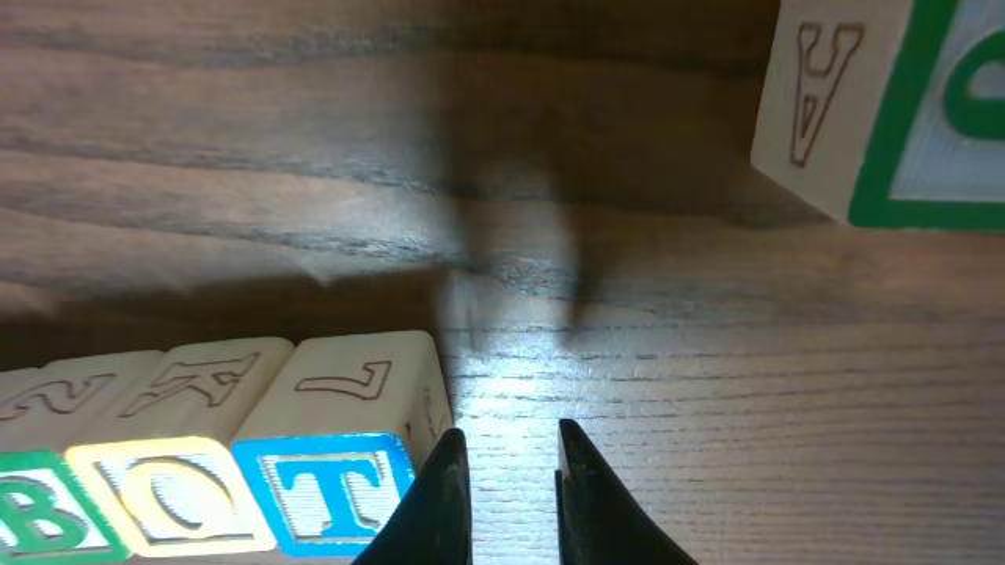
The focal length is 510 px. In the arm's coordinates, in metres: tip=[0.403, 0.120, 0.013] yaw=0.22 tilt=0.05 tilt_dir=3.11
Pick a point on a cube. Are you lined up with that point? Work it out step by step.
Cube: pixel (350, 418)
Where the gripper would land: (502, 395)
Gap right in the image ≈ -0.023 m
Gap up in the image ≈ 0.015 m (measured in the arm's xy plane; from this camera angle, the point appears below the landing spot)
Image right, in the arm's axes = (cos(yaw), sin(yaw)) = (cos(0.22), sin(0.22)) = (0.976, 0.218)
Image up, in the arm's axes = (-sin(yaw), cos(yaw)) = (-0.218, 0.976)
Move = gap right × image right + gap up × image up = -0.023 × (0.976, 0.218) + 0.015 × (-0.218, 0.976) = (-0.026, 0.010) m
Target = tip + move = (0.403, 0.120) + (-0.026, 0.010) = (0.377, 0.130) m
Distance to move = √((-0.026)² + 0.010²) = 0.028 m
Lined up (within 0.02 m)? 0.028 ≥ 0.02, so no
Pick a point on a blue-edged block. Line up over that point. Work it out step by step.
Blue-edged block: pixel (330, 481)
Where the gripper would land: (502, 395)
Gap right in the image ≈ -0.027 m
Gap up in the image ≈ 0.005 m (measured in the arm's xy plane; from this camera angle, the point appears below the landing spot)
Image right, in the arm's axes = (cos(yaw), sin(yaw)) = (cos(0.22), sin(0.22)) = (0.976, 0.218)
Image up, in the arm's axes = (-sin(yaw), cos(yaw)) = (-0.218, 0.976)
Move = gap right × image right + gap up × image up = -0.027 × (0.976, 0.218) + 0.005 × (-0.218, 0.976) = (-0.027, -0.001) m
Target = tip + move = (0.403, 0.120) + (-0.027, -0.001) = (0.376, 0.119) m
Distance to move = √((-0.027)² + (-0.001)²) = 0.027 m
Lined up before the move (within 0.02 m)? 0.027 ≥ 0.02, so no
